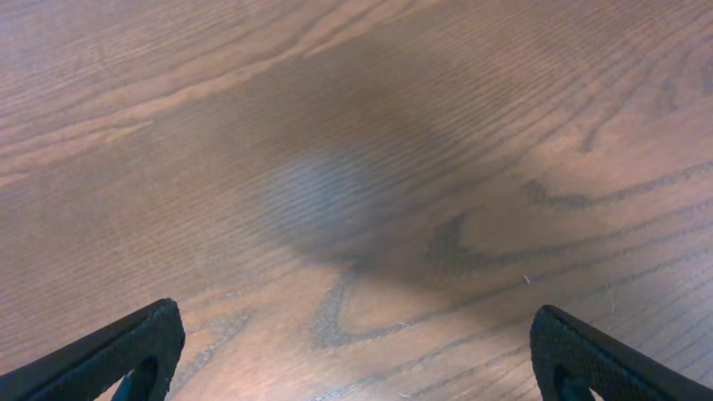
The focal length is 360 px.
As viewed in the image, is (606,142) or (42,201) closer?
(606,142)

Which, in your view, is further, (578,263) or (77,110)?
(77,110)

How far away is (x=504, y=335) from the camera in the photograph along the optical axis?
0.722 feet

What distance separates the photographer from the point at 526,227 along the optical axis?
24.1cm

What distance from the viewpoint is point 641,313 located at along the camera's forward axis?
218 millimetres

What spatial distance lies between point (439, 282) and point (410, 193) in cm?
6.4

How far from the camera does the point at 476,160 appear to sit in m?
0.261

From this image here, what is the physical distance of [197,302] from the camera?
0.798ft

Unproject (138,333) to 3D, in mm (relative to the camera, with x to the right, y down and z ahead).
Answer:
(-46, 29, 78)

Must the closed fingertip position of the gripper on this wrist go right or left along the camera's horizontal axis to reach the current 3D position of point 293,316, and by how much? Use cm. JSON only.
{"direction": "left", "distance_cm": 3.9}

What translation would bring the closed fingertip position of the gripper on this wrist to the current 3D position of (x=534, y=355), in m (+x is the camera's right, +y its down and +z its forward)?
(0.048, 0.007, 0.001)

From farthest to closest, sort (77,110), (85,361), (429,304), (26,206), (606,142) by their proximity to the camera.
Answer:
(77,110) → (26,206) → (606,142) → (429,304) → (85,361)

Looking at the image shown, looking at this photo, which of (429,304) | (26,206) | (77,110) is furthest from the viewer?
(77,110)

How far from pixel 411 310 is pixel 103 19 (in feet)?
1.280

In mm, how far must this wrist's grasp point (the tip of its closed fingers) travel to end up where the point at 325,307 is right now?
146

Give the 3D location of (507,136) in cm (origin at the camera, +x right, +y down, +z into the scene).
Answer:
(11.4, -4.6, 26.5)

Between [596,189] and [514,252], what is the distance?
0.075m

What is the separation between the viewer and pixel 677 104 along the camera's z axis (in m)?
0.263

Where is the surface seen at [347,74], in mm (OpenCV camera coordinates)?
(-5, -103, 298)

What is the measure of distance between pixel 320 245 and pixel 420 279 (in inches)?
2.79

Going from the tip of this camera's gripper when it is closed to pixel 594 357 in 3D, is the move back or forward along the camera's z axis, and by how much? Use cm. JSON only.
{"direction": "back", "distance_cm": 2.4}

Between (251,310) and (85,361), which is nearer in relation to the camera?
(85,361)

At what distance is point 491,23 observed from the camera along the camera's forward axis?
30.3 centimetres

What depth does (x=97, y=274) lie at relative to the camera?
257 millimetres

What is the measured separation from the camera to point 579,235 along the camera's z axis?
0.776 feet

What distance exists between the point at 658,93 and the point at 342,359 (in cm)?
29.8

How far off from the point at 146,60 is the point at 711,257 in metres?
0.452
